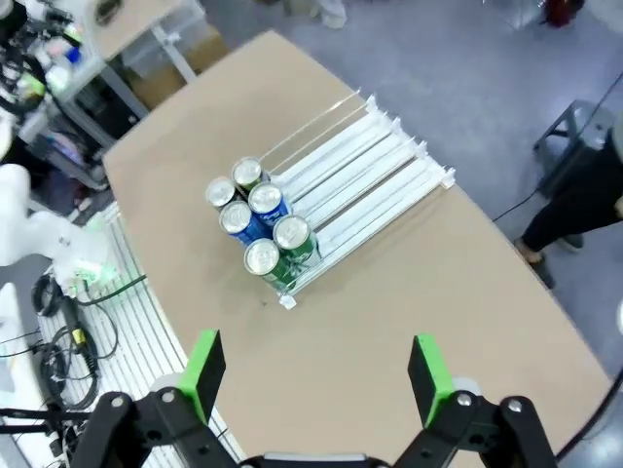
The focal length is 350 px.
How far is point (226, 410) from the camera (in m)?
0.566
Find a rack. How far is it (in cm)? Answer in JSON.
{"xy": [351, 185], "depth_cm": 64.7}
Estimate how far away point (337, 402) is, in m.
0.536
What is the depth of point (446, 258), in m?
0.572
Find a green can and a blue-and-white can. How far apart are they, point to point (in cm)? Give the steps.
Green can: pixel (265, 262), depth ≈ 48.8 cm
Blue-and-white can: pixel (267, 202), depth ≈ 51.7 cm
Gap in the image plane ≈ 8.8 cm
Depth gap = 51.7 − 48.8 = 2.9 cm
Total distance = √(gap in the image plane² + depth gap²) = √(8.8² + 2.9²) = 9.3 cm
